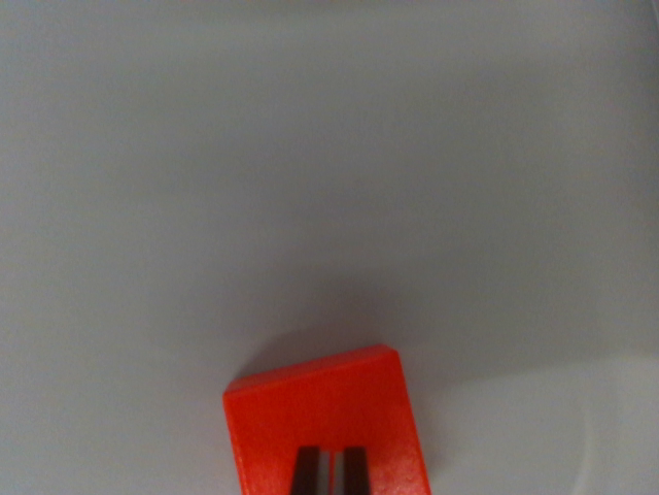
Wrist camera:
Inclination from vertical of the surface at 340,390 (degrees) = 86
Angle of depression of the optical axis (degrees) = 84
